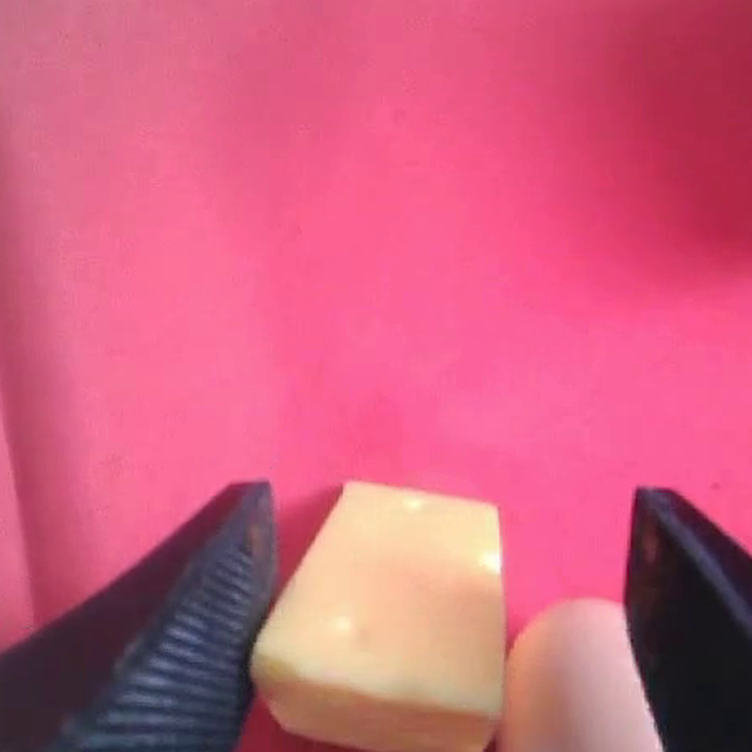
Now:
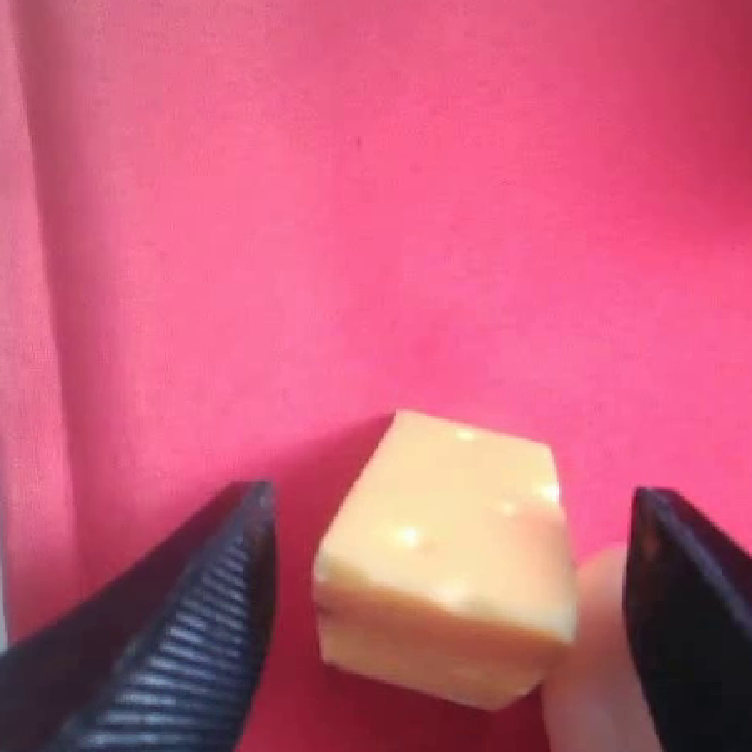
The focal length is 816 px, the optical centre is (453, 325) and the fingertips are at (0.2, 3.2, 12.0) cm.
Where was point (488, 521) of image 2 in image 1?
[429, 595]
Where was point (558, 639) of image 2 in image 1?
[486, 717]
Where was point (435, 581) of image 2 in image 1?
[368, 667]
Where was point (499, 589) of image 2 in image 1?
[433, 669]
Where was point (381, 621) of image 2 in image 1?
[321, 705]
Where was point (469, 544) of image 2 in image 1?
[402, 626]
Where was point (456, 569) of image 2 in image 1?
[392, 652]
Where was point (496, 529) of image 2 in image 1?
[436, 603]
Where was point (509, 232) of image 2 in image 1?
[446, 303]
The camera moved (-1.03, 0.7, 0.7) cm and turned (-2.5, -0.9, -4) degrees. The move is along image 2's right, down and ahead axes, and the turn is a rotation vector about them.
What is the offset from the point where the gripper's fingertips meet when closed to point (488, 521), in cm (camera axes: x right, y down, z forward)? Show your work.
In image 1: (429, 595)
Lens distortion: small
Corrected for the turn = (429, 595) rotated by (2.5, 0.9, 4) degrees = (425, 554)
Disparity in x = 425 - 488 = -63 px
Pixels from centre = 425 - 453 = -28 px
Depth = (focal length * move right - pixels from centre * move ahead) / disparity = (816 * (-1.03) - (-28) * 0.7) / (-63) = (-840.48 - (-19.6)) / (-63) = -820.88 / (-63) = 13.0 cm
Right of the camera = (x - centre x) * depth / focal length = (488 - 453) * 13.0 / 816 = 0.6 cm
Down from the camera = (y - centre y) * depth / focal length = (521 - 325) * 13.0 / 816 = 3.1 cm
From the fingertips = (right, down, depth) - fingertips = (0.6, 3.1, 13.0) - (0.2, 3.2, 12.0) = (0.4, -0.1, 1.0) cm
Between the fingers? maybe
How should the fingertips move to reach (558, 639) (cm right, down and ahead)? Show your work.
In image 1: (486, 717)
Lens distortion: small
Corrected for the turn = (486, 717) rotated by (2.5, 0.9, 4) degrees = (472, 676)
Disparity in x = 472 - 558 = -86 px
Pixels from centre = 472 - 453 = 19 px
Depth = (focal length * move right - pixels from centre * move ahead) / disparity = (816 * (-1.03) - 19 * 0.7) / (-86) = (-840.48 - 13.3) / (-86) = -853.78 / (-86) = 9.9 cm
Right of the camera = (x - centre x) * depth / focal length = (558 - 453) * 9.9 / 816 = 1.3 cm
Down from the camera = (y - centre y) * depth / focal length = (639 - 325) * 9.9 / 816 = 3.8 cm
From the fingertips = (right, down, depth) - fingertips = (1.3, 3.8, 9.9) - (0.2, 3.2, 12.0) = (1.1, 0.6, -2.1) cm
Between the fingers? yes
